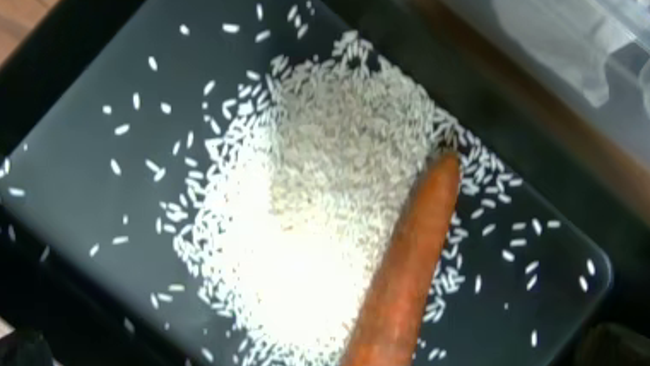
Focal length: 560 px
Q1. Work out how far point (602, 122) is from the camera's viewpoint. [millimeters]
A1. That's 252 millimetres.

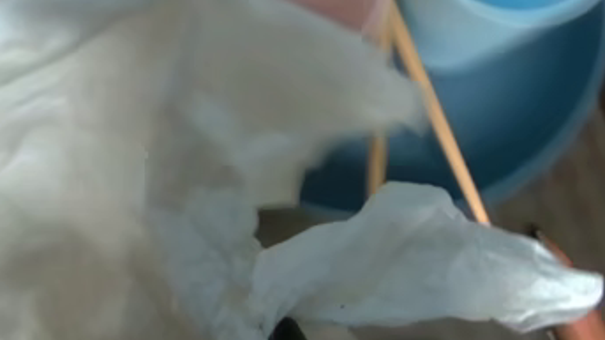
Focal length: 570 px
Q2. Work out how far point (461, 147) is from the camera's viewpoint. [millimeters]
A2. That's 264 millimetres.

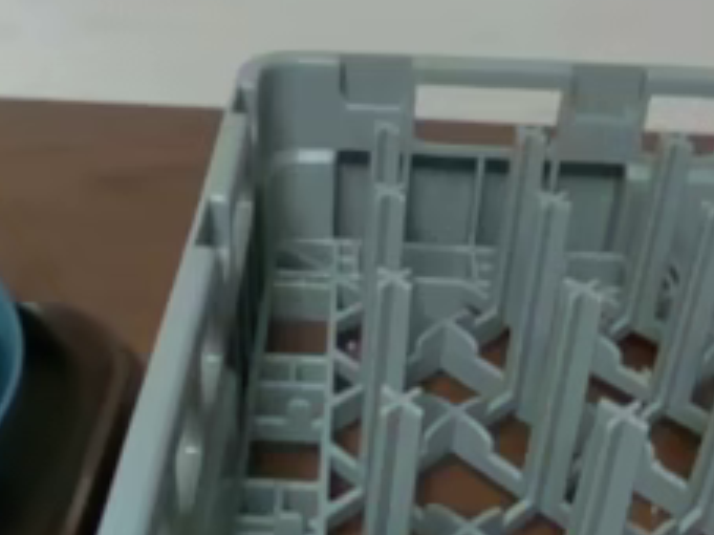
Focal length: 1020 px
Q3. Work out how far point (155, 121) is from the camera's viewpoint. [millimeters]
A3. That's 592 millimetres.

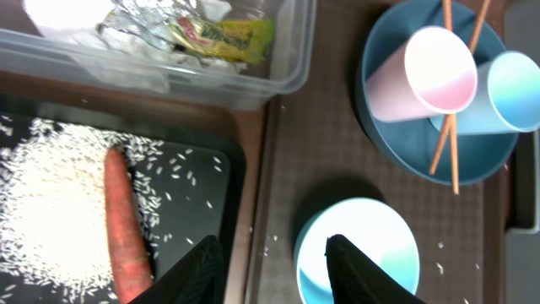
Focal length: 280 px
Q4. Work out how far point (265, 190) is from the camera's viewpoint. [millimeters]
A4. That's 274 millimetres.

